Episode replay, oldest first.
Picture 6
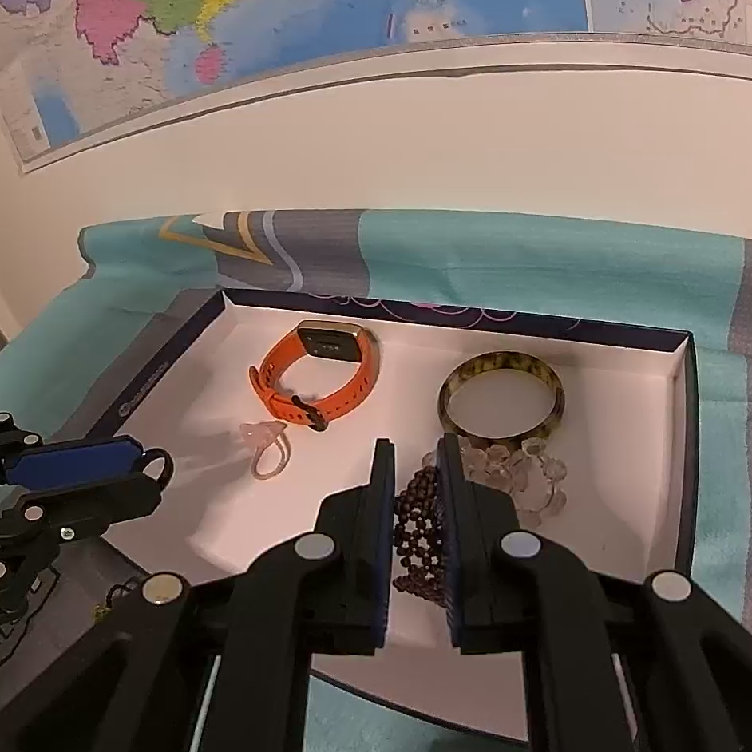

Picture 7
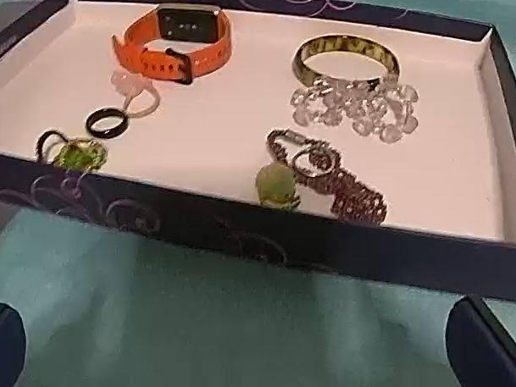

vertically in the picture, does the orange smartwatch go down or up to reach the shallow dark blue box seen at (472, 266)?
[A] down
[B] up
[A] down
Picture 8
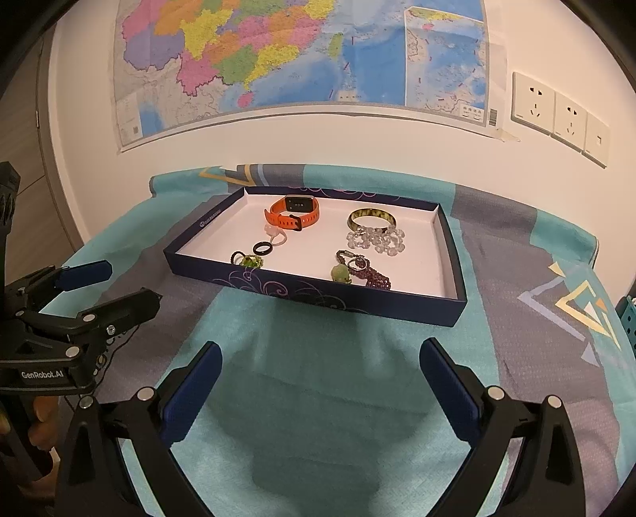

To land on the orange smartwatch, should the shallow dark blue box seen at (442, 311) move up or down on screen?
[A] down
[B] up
[B] up
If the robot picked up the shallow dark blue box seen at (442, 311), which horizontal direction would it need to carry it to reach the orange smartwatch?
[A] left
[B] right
[A] left
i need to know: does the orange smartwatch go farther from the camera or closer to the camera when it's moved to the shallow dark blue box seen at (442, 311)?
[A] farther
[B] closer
[B] closer
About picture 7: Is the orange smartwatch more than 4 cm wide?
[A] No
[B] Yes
[B] Yes
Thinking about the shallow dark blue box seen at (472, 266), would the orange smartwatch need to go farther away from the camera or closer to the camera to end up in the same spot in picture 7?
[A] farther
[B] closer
[B] closer
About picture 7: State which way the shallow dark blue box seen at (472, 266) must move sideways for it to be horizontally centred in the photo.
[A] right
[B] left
[B] left
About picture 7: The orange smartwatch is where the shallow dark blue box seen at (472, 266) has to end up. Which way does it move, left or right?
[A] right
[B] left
[B] left
